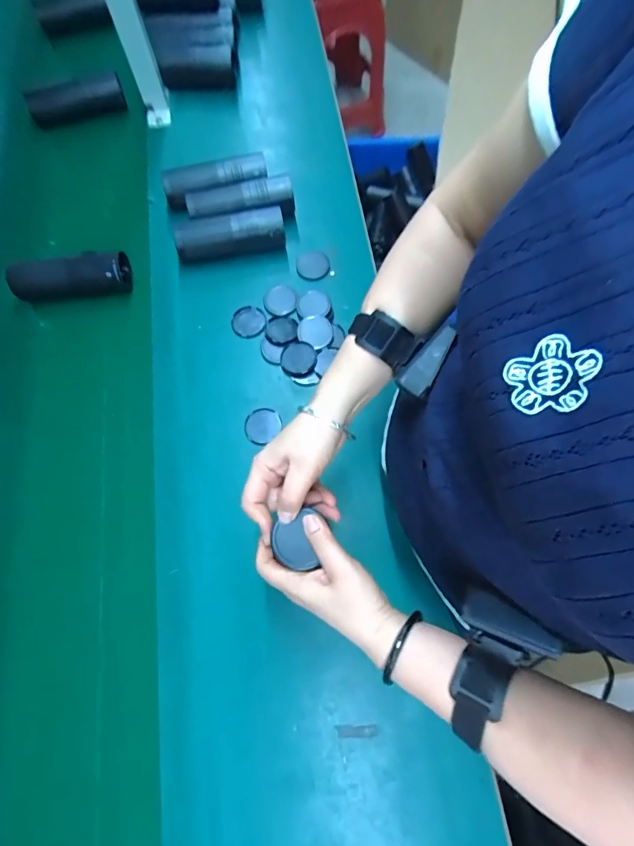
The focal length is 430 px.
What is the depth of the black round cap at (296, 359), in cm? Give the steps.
Edge pixels: (298, 341), (298, 378)
Real span: about 5.2 cm
Apparent span = 378 - 341 = 37 px
Depth = focal length * real span / apparent span = 430 * 5.2 / 37 = 60.4 cm
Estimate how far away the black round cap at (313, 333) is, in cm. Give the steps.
Edge pixels: (297, 333), (333, 333)
Real span: about 5.1 cm
Apparent span = 333 - 297 = 36 px
Depth = focal length * real span / apparent span = 430 * 5.1 / 36 = 60.9 cm
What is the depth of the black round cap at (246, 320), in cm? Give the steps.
Edge pixels: (230, 322), (266, 322)
Real span: about 5.2 cm
Apparent span = 266 - 230 = 36 px
Depth = focal length * real span / apparent span = 430 * 5.2 / 36 = 62.1 cm
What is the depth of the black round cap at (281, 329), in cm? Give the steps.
Edge pixels: (264, 331), (297, 331)
Real span: about 4.7 cm
Apparent span = 297 - 264 = 33 px
Depth = focal length * real span / apparent span = 430 * 4.7 / 33 = 61.2 cm
